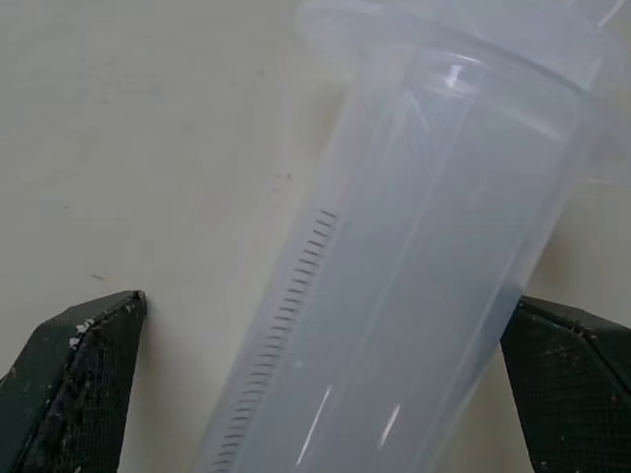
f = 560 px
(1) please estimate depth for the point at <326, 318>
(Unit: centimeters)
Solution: Estimated at 8.4 centimeters.
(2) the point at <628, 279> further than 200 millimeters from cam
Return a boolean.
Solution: False
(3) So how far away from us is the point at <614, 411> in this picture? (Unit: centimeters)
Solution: Depth: 6.8 centimeters.
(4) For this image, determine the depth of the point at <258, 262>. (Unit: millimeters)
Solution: Estimated at 105 millimeters.
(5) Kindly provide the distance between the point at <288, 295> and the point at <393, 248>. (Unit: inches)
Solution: Straight line: 0.8 inches.
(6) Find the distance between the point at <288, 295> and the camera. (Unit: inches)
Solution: Maybe 3.6 inches.
